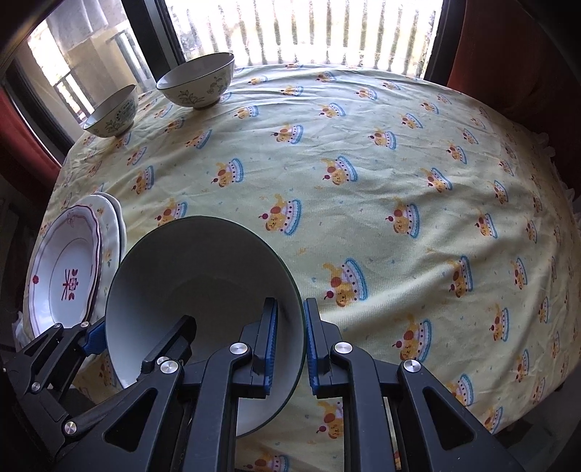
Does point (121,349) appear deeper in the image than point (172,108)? no
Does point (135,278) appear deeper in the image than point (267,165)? no
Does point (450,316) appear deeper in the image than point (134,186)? no
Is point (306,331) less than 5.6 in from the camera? yes
